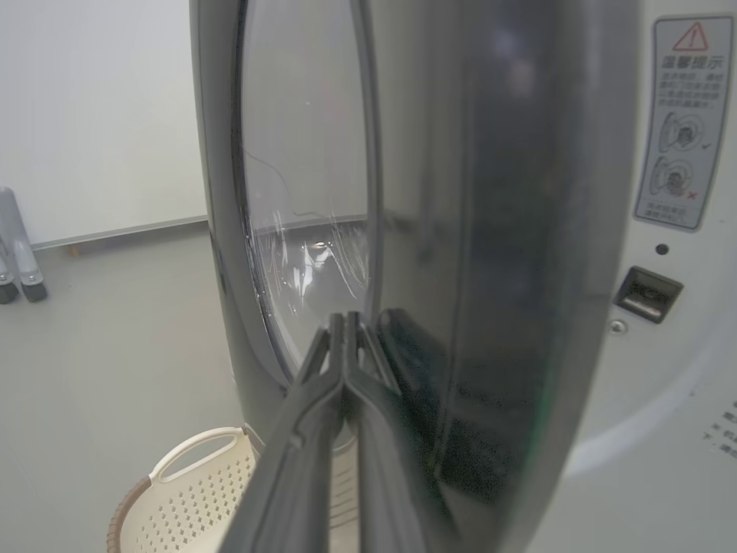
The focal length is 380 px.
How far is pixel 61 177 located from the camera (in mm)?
942

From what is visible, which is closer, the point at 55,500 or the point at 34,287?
the point at 55,500

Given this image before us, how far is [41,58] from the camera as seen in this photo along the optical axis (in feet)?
2.660

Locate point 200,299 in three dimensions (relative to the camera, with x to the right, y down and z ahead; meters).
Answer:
(-0.448, 0.061, 0.989)

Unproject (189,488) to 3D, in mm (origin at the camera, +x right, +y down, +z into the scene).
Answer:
(-218, 258, 446)

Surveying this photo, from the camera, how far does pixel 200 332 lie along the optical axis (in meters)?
0.863

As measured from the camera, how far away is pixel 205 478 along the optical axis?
1.483 feet

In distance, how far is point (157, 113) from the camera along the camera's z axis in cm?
104.2

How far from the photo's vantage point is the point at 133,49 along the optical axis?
36.70 inches

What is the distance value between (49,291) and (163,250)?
35.1 centimetres

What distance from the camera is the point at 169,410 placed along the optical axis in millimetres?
656

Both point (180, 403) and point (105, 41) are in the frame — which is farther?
point (105, 41)

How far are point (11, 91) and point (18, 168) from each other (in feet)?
0.597

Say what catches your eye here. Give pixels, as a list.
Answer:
- washing machine (686, 385)

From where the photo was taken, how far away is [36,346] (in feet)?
2.433

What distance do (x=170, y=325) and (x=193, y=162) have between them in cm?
57.5

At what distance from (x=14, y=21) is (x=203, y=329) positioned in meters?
0.807

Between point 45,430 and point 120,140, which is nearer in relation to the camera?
point 45,430
